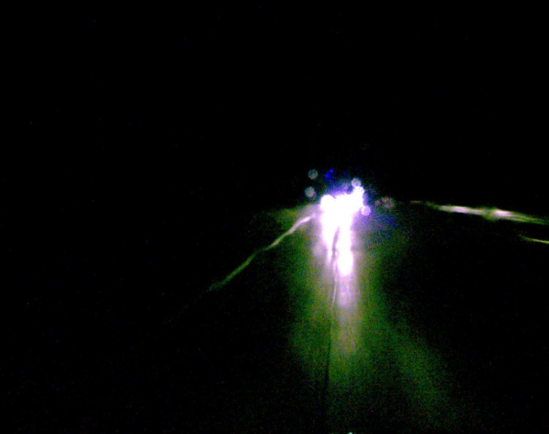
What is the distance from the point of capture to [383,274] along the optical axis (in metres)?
9.31

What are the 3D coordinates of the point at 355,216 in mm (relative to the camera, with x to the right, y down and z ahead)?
(5788, -114, 31541)

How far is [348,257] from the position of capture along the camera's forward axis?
12.0 metres

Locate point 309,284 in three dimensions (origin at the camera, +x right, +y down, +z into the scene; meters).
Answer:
(0.74, 1.21, 8.77)

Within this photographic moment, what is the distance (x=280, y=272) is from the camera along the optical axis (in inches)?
408

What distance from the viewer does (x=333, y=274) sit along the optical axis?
948 cm

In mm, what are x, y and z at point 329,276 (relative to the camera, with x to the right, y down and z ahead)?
(1197, 1151, 9342)

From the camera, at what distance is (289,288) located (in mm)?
8579

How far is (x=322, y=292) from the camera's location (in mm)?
7910

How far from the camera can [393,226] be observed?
21.0 m

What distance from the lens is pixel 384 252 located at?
12302mm

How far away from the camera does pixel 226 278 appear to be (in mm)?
9228
